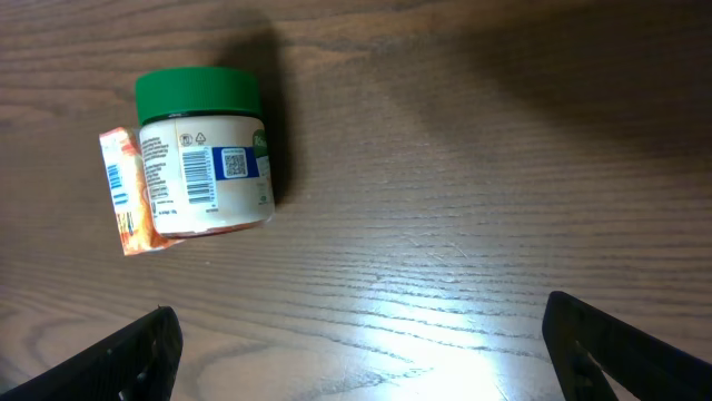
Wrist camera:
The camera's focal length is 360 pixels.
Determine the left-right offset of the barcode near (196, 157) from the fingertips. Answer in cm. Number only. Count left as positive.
7.7
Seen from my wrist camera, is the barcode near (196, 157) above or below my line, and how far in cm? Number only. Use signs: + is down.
-1.6
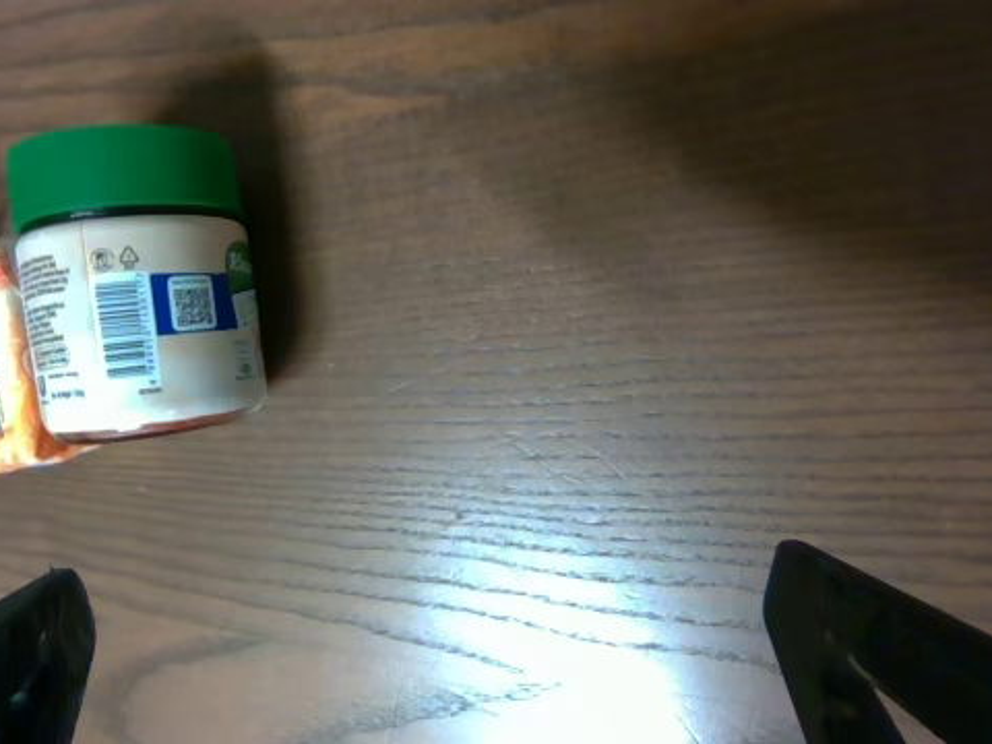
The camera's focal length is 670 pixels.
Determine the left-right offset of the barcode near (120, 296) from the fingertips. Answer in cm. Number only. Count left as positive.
7.7
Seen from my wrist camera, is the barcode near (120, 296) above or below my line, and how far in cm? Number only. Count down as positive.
-1.5
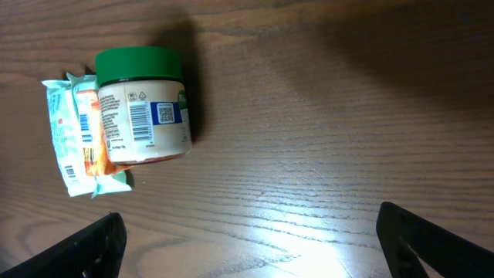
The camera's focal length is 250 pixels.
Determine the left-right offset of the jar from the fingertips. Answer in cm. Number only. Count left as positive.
7.5
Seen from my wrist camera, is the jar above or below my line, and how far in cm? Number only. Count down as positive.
-2.5
